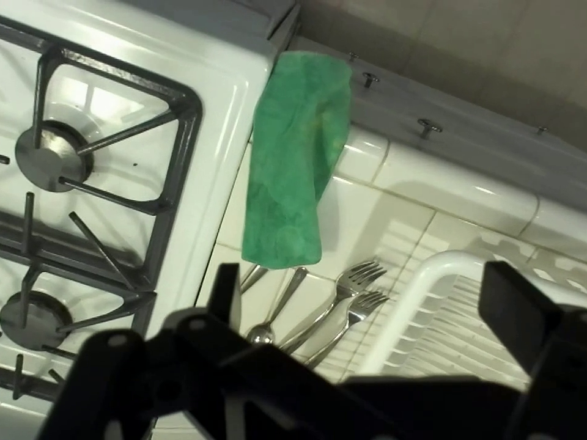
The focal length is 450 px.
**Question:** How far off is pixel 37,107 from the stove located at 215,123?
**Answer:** Looks like 153 mm.

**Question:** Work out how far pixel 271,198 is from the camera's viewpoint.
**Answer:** Pixel 271,198 sits about 415 mm away.

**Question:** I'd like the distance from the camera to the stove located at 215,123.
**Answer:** 410 mm, roughly.

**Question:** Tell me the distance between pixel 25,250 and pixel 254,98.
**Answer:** approx 286 mm

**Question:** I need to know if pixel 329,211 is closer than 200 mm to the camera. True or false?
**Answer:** false

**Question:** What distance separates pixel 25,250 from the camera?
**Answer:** Approximately 455 mm.

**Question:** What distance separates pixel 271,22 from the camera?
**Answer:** Somewhere near 480 mm.

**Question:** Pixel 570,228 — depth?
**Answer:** It's about 435 mm away.

